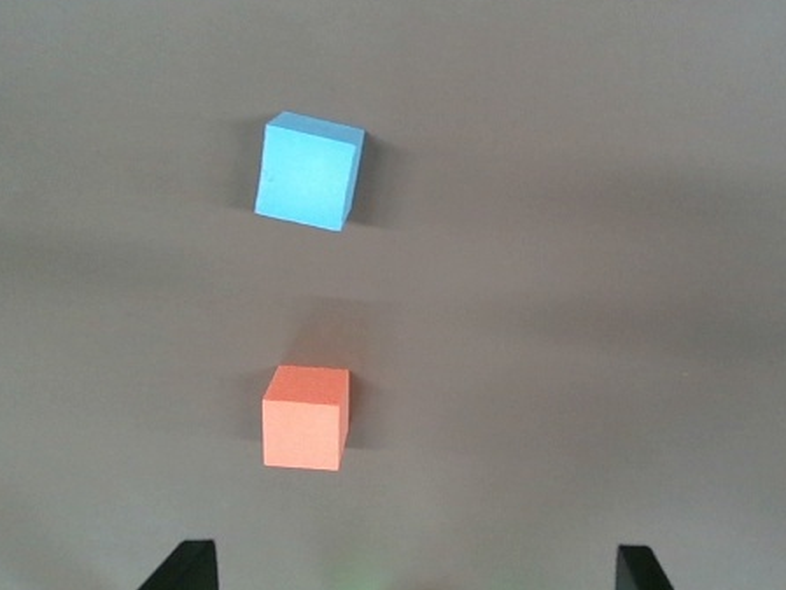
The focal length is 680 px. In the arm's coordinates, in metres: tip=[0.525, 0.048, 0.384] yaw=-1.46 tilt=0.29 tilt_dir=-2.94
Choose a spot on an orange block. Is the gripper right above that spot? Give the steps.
Orange block: at (305, 415)
Spot straight below the gripper: (434, 188)
Gap right in the picture ~ -0.107 m
Gap up in the picture ~ -0.167 m
Picture right, in the arm's axes = (cos(yaw), sin(yaw)) = (cos(-1.46), sin(-1.46)) = (0.111, -0.994)
Picture up, in the arm's axes = (-sin(yaw), cos(yaw)) = (0.994, 0.111)
Move = gap right * picture right + gap up * picture up = -0.107 * (0.111, -0.994) + (-0.167) * (0.994, 0.111) = (-0.178, 0.088) m
Goal = tip + move = (0.525, 0.048) + (-0.178, 0.088) = (0.347, 0.136) m
Length of the move = sqrt((-0.178)**2 + 0.088**2) = 0.199 m
Lined up (within 0.02 m)? 0.199 >= 0.02, so no
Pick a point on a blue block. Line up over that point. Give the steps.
Blue block: at (308, 174)
Spot straight below the gripper: (434, 188)
Gap right in the picture ~ -0.083 m
Gap up in the picture ~ 0.026 m
Picture right, in the arm's axes = (cos(yaw), sin(yaw)) = (cos(-1.46), sin(-1.46)) = (0.111, -0.994)
Picture up, in the arm's axes = (-sin(yaw), cos(yaw)) = (0.994, 0.111)
Move = gap right * picture right + gap up * picture up = -0.083 * (0.111, -0.994) + 0.026 * (0.994, 0.111) = (0.017, 0.085) m
Goal = tip + move = (0.525, 0.048) + (0.017, 0.085) = (0.542, 0.133) m
Length of the move = sqrt(0.017**2 + 0.085**2) = 0.087 m
Lined up already (within 0.02 m)? 0.087 >= 0.02, so no
